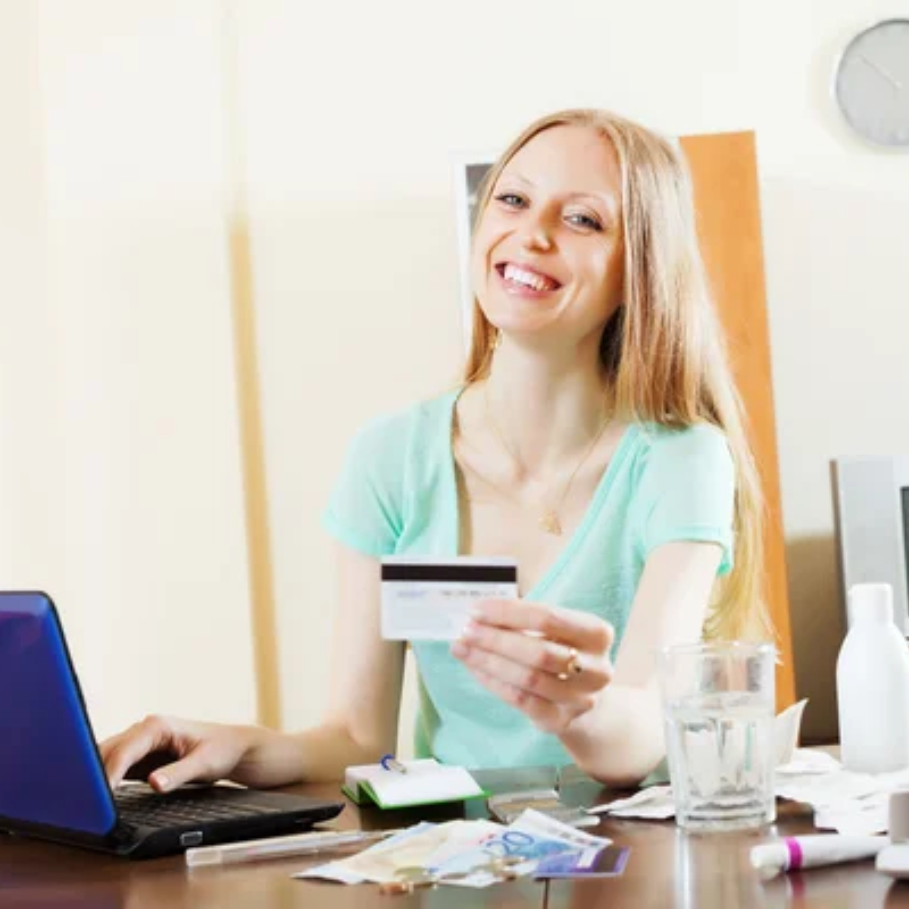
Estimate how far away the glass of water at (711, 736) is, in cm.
118.8
